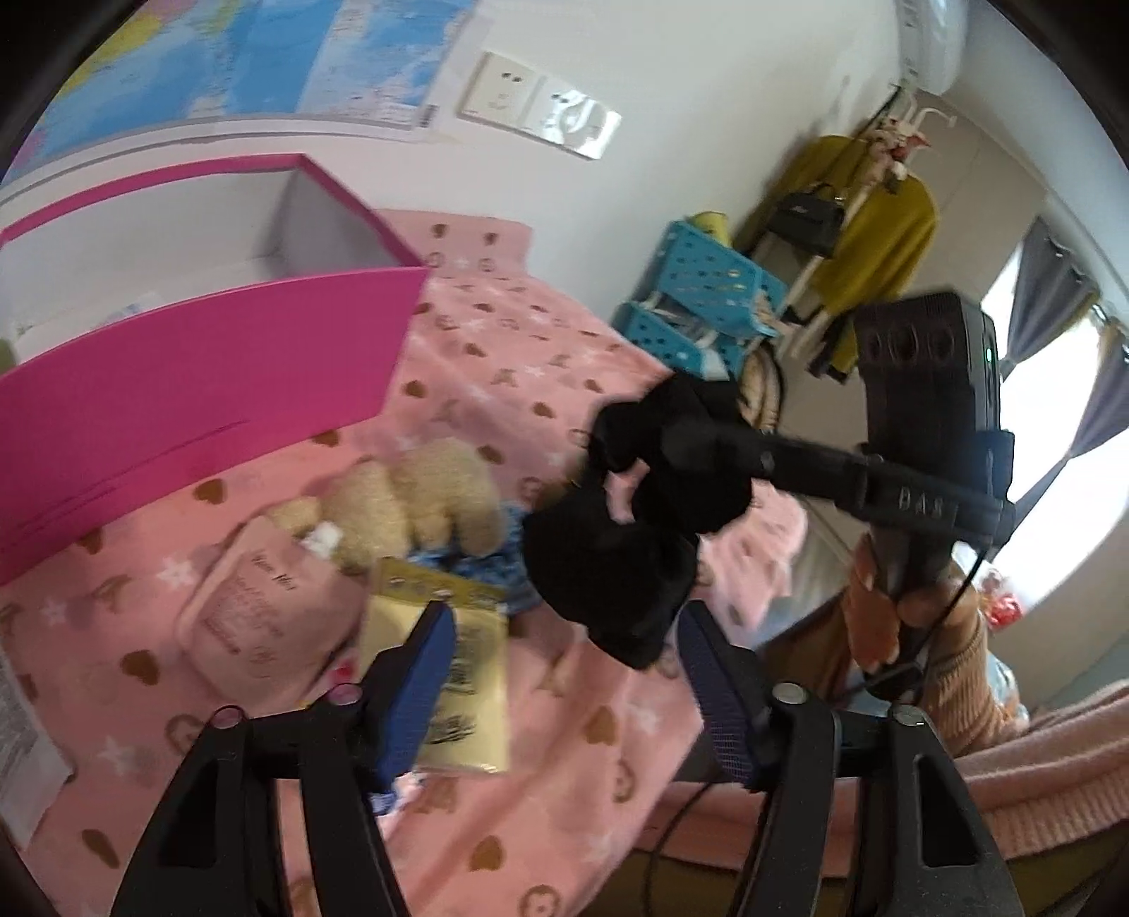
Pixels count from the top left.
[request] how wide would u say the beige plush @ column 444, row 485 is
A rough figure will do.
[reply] 0.04 m
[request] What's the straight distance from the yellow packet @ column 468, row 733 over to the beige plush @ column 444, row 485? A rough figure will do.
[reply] 0.10 m
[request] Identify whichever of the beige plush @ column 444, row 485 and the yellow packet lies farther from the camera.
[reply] the beige plush
